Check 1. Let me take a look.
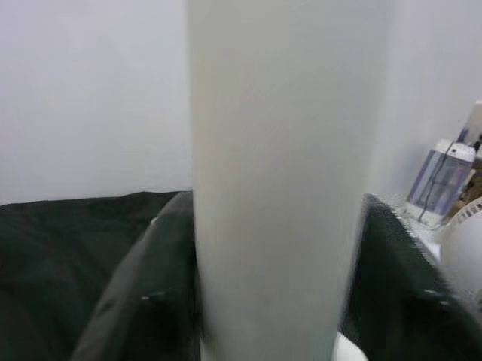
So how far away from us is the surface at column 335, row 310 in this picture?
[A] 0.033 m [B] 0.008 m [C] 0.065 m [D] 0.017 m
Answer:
[C]
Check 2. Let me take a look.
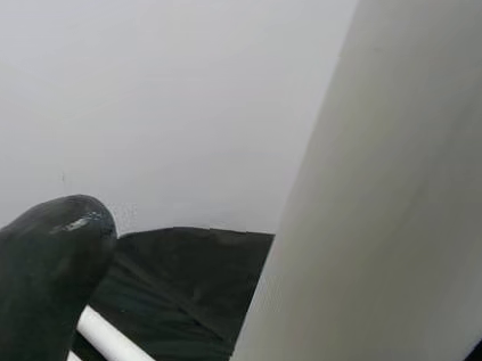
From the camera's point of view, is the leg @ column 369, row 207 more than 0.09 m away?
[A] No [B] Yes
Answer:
[A]
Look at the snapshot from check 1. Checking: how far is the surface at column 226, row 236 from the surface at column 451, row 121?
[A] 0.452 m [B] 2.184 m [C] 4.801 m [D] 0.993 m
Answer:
[D]
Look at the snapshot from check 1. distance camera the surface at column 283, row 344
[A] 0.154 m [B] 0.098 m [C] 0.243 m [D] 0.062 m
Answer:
[D]
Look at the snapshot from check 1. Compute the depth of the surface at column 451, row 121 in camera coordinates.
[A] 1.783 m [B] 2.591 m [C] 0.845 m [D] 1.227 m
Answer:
[C]
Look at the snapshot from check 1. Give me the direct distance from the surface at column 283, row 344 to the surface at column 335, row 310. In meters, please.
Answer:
0.013 m
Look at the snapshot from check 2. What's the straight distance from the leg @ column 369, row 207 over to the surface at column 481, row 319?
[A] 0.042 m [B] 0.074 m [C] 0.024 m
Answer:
[C]
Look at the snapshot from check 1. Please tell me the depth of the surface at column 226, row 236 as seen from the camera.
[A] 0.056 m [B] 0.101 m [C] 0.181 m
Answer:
[A]
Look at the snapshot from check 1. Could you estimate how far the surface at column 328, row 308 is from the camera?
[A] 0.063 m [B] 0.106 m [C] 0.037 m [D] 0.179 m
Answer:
[A]
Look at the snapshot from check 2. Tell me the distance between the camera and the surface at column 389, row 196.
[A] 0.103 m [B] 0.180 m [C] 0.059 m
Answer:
[C]
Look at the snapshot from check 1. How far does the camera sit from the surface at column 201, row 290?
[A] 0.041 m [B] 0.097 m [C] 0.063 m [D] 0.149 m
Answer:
[C]
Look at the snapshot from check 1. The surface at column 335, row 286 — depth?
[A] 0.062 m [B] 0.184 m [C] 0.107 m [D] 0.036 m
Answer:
[A]
